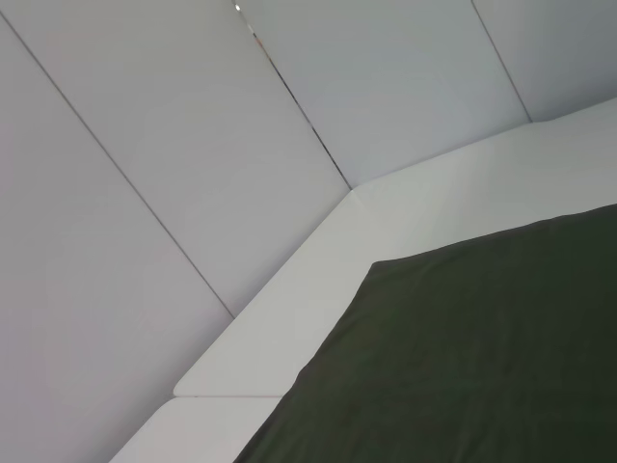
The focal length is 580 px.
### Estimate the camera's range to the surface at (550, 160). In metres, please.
0.794 metres

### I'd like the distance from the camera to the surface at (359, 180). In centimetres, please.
121.9 centimetres

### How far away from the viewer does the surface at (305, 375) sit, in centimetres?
67.5 centimetres

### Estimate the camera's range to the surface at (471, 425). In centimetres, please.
45.4 centimetres

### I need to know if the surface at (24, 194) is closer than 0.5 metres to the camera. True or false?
false

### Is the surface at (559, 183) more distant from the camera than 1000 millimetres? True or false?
false

